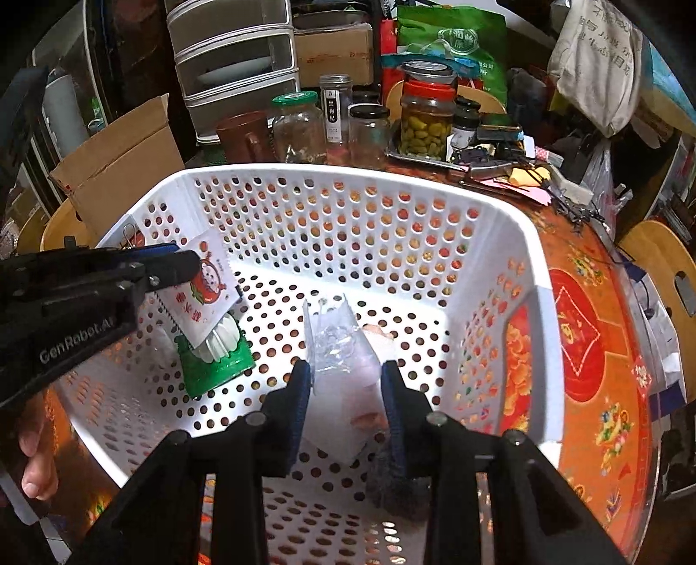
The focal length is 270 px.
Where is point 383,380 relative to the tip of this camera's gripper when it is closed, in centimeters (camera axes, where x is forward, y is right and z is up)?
(-1.5, 1.6, 0.0)

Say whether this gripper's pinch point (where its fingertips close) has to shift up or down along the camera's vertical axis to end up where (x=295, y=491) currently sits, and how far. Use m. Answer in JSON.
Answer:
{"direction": "down", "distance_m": 0.096}

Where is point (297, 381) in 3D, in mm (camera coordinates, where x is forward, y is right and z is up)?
(105, -19, -34)

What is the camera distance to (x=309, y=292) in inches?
9.81

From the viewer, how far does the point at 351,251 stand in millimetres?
218

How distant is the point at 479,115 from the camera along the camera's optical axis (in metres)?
0.377

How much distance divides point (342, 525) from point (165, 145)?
0.549 m

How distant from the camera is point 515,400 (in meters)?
0.187

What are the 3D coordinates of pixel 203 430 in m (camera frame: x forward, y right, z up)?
(0.175, -0.114, -0.106)

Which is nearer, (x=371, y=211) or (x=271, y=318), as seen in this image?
(x=371, y=211)

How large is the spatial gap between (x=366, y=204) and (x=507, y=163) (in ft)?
1.135

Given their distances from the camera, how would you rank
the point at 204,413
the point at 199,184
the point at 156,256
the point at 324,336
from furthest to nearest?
the point at 199,184 > the point at 204,413 > the point at 324,336 > the point at 156,256

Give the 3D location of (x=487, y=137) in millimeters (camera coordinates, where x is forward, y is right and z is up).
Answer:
(358, 251, 286)

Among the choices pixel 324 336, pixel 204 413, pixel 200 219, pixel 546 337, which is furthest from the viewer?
pixel 200 219

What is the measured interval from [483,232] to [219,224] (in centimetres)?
23.4

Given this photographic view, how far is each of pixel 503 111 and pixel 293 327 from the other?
0.854m

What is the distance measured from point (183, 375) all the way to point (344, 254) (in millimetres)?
177

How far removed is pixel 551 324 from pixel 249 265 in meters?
0.268

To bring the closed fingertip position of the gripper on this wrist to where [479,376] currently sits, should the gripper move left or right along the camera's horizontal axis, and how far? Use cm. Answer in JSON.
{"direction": "right", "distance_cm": 8.2}

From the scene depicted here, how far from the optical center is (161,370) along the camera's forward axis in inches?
8.11

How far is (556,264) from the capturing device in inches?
10.73

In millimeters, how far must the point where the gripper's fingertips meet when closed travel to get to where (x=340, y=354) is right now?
13

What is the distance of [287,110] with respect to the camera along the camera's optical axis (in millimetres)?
275

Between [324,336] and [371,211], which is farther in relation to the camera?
[371,211]

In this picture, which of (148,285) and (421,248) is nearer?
(148,285)

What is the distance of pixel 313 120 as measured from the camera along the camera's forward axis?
29.6 cm

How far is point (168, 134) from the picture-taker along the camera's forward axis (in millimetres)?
324
